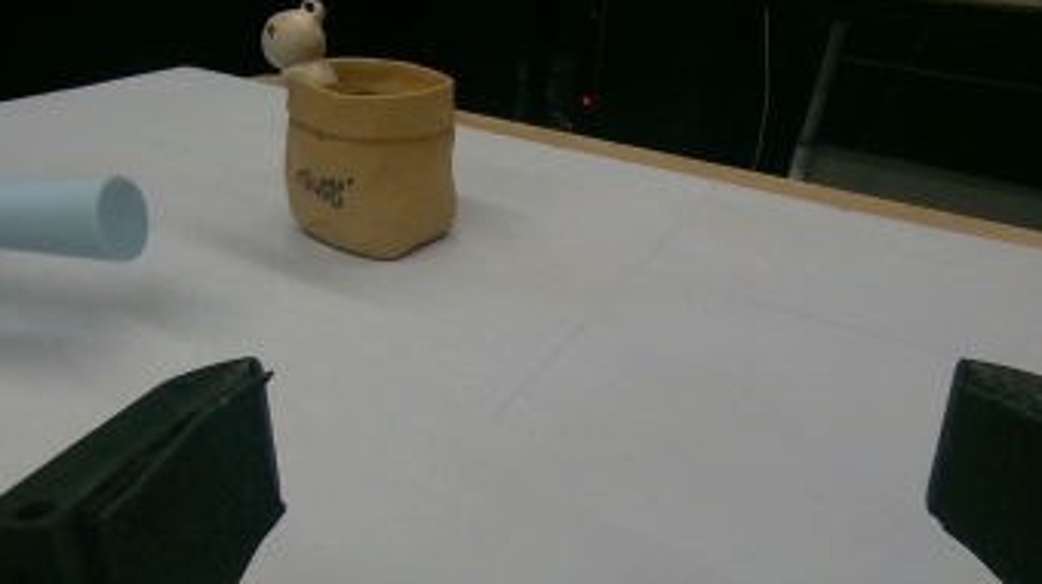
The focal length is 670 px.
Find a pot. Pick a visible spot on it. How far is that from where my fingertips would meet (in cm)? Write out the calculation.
Where the fingertips would meet: at (599, 401), depth: about 11.2 cm
Pot: at (367, 152), depth: about 29.1 cm
Ahead = object depth - fingertip depth = 29.1 - 11.2 = 17.9 cm
Right of the fingertips: about -8.7 cm
Down from the fingertips: about -9.8 cm
Total distance = sqrt(ahead^2 + right^2 + down^2) = sqrt(17.9^2 + (-8.7)^2 + (-9.8)^2) = 22.2 cm
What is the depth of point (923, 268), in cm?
34.3
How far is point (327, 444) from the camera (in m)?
0.213
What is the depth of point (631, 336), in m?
0.275
